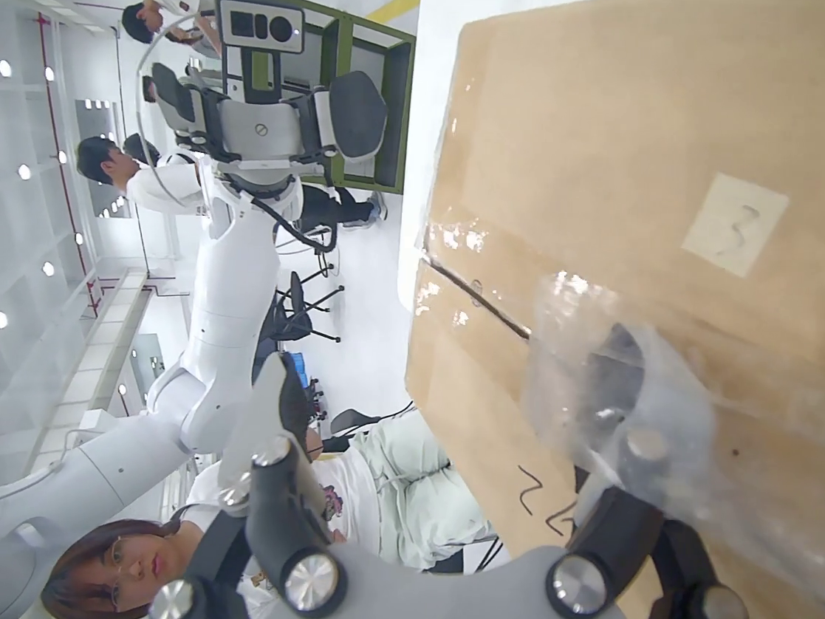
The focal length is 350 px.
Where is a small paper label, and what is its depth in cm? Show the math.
Location: (740, 215)
Endpoints: (715, 263), (754, 185)
Size in pixels = sqrt((754 - 715)^2 + (263 - 185)^2) = 87 px
Actual size ≈ 2.0 cm
Distance from the camera = focal length * actual size / size in pixels = 350 * 2.0 / 87 = 8.0 cm
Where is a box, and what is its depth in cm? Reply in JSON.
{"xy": [740, 158], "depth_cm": 7.8}
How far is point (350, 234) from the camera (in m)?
2.85
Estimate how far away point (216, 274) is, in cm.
36.5
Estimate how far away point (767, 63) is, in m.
0.07
